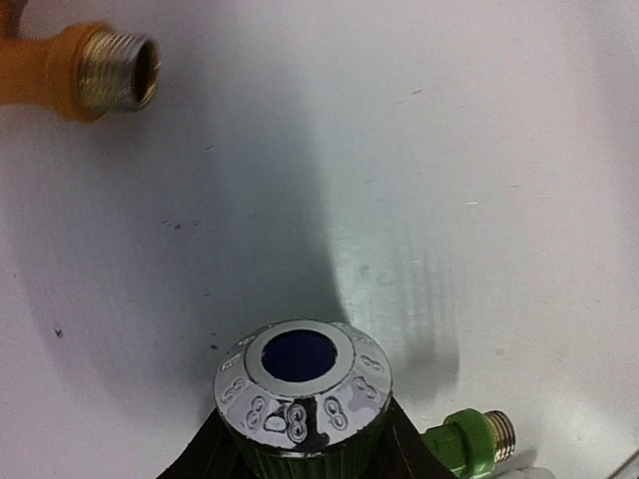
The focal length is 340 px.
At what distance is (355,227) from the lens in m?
0.113

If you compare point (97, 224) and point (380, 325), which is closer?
point (97, 224)

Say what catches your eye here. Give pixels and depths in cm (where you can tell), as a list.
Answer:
- chrome cap (302, 384): 6.5 cm
- orange-yellow water faucet (84, 71)

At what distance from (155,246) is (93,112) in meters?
0.046

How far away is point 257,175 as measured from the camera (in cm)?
10.4

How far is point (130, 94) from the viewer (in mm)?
75

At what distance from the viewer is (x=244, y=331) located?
11.2cm

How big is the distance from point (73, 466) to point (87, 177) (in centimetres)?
13.7

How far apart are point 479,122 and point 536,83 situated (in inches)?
1.70

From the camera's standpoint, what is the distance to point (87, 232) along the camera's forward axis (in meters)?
0.096

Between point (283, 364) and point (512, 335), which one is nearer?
point (283, 364)

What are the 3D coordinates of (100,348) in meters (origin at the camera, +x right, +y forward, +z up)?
(-0.077, 0.103, -0.042)

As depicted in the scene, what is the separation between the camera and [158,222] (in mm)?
100

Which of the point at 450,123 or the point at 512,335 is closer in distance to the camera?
the point at 450,123

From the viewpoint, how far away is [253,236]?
0.352ft

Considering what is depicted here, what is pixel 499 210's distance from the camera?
0.124 metres

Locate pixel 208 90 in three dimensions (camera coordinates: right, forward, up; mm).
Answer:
(-32, 97, 45)

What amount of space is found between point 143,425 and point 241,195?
0.331 feet
